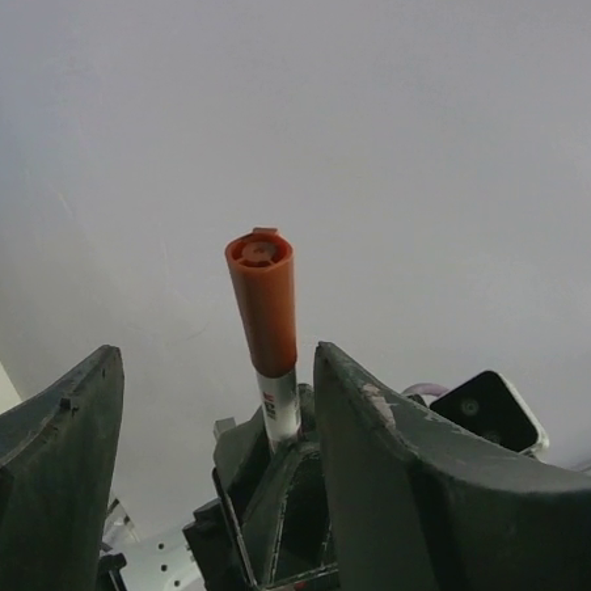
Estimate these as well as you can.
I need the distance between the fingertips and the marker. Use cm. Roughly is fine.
5
